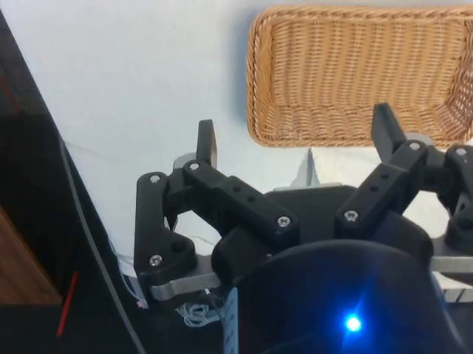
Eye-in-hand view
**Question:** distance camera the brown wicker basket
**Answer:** approximately 58.5 cm

